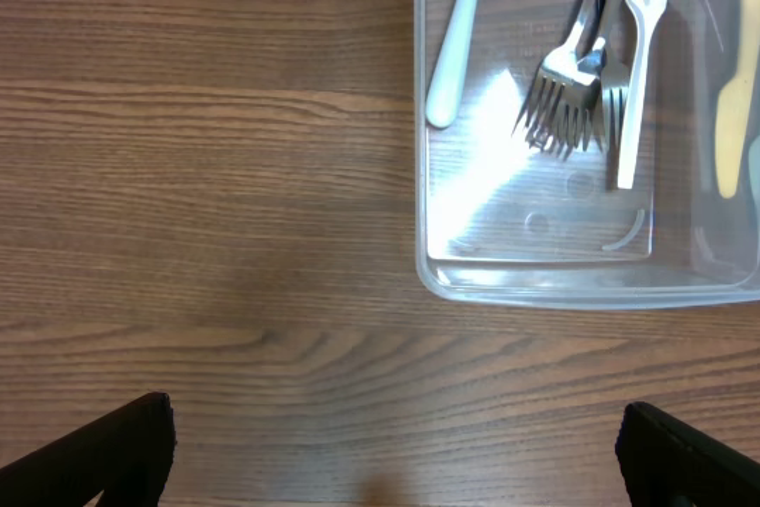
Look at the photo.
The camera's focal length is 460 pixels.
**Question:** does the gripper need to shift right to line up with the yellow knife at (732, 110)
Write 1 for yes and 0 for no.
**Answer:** 1

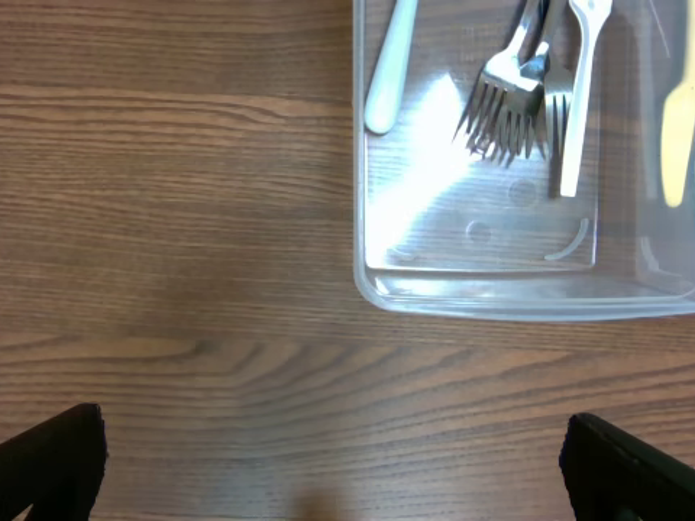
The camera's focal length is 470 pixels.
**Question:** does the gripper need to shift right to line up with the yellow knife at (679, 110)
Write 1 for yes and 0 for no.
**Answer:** 1

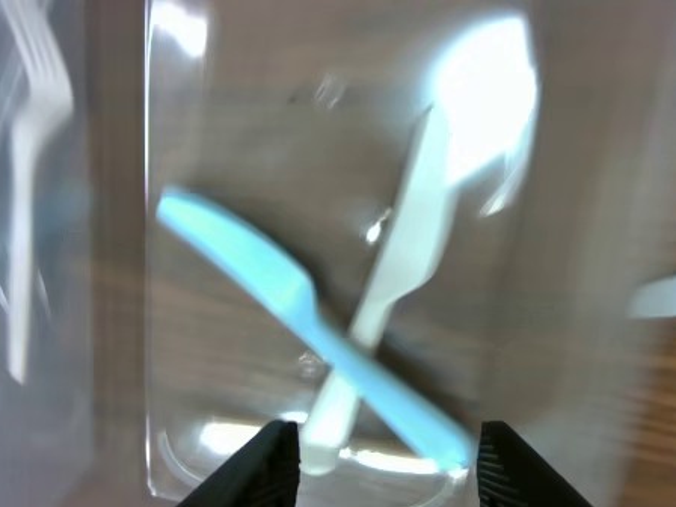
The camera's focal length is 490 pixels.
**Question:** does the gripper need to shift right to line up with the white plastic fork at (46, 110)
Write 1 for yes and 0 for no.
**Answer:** 0

